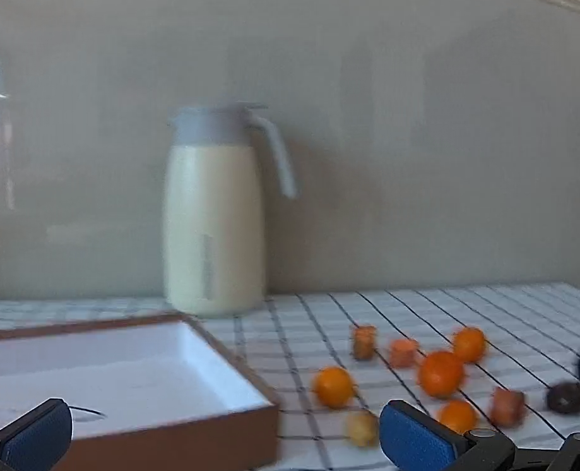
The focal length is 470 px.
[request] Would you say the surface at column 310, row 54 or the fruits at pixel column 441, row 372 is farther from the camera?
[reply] the surface at column 310, row 54
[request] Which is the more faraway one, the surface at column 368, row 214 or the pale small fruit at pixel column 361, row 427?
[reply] the surface at column 368, row 214
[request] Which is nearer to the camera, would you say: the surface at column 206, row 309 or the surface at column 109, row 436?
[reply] the surface at column 109, row 436
